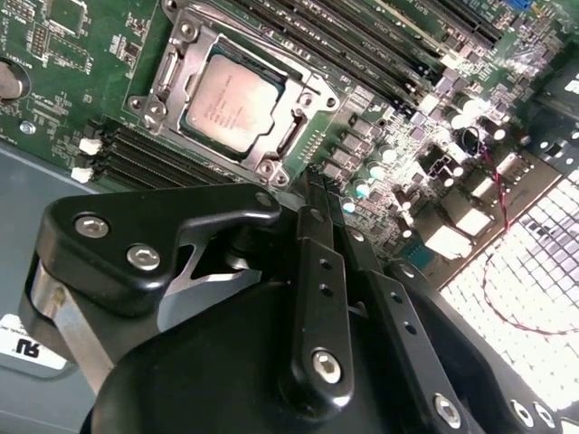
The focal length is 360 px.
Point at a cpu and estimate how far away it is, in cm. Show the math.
Location: (231, 101)
Opposite edges: (198, 88), (271, 126)
Size in pixels = √((271 - 198)² + (126 - 88)²) = 82 px
Actual size ≈ 4.3 cm
Depth = focal length · actual size / size in pixels = 360 · 4.3 / 82 = 18.9 cm
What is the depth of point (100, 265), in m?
0.066
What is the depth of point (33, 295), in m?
0.077
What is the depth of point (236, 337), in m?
0.069
